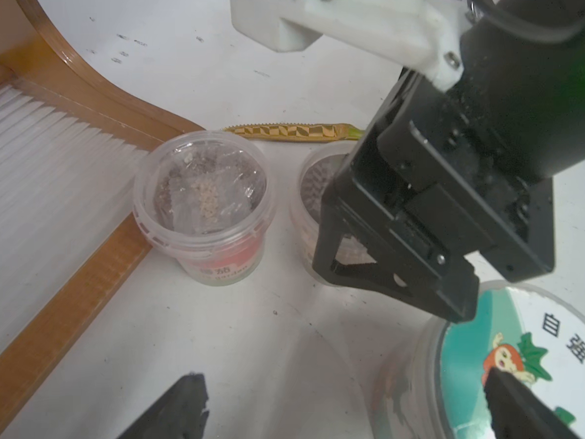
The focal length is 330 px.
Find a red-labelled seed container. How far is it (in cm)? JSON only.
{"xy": [204, 185], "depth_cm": 17.1}
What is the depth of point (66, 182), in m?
0.226
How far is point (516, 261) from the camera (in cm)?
10.4
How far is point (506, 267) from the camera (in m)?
0.107
